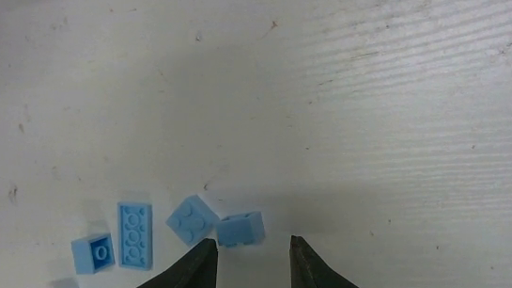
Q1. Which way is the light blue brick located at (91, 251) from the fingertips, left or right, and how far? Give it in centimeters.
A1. The side-to-side move that centers the gripper on the light blue brick located at (91, 251) is 7.6 cm to the left.

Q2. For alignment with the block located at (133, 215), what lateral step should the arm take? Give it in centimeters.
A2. With respect to the gripper tips, the lateral displacement of the block located at (133, 215) is 5.7 cm to the left.

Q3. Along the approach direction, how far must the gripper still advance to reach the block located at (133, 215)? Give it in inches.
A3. The approach-axis offset between the TCP and the block located at (133, 215) is 1.0 in.

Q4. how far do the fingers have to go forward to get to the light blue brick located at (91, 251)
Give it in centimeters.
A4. In the gripper's forward direction, the gap from the tips to the light blue brick located at (91, 251) measures 1.1 cm.

